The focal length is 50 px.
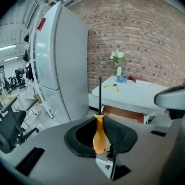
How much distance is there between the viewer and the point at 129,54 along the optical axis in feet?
1.68

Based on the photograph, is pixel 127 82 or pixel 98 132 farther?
pixel 127 82

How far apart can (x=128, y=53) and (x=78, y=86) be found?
79.1 cm

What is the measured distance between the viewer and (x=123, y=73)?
64.3 centimetres

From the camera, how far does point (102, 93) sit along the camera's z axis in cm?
24.9

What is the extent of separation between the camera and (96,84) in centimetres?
91.0

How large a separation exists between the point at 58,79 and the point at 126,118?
65.0cm

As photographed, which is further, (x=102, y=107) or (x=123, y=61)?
(x=123, y=61)

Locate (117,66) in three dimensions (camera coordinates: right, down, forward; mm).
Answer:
(317, -332, 604)

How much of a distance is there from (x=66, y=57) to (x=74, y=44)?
19.3cm

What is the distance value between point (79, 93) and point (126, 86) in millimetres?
606

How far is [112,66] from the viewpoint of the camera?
2.231ft

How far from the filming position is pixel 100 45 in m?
0.63

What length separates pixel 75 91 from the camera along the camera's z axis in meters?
0.69

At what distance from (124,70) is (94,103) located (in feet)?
2.60

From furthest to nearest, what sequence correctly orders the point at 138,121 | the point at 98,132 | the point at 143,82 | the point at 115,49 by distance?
1. the point at 115,49
2. the point at 143,82
3. the point at 138,121
4. the point at 98,132

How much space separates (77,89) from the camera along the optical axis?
2.353 feet

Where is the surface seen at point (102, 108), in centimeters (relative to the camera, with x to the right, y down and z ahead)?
(6.2, 10.7, 34.8)

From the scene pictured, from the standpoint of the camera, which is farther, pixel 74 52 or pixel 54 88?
pixel 74 52

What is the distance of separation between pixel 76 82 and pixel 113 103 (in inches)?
21.96

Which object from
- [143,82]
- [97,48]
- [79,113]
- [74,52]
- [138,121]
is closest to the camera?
[138,121]

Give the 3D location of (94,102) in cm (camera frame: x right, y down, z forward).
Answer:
(3.7, 20.5, 107.6)

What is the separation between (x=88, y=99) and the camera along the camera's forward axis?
105.6cm
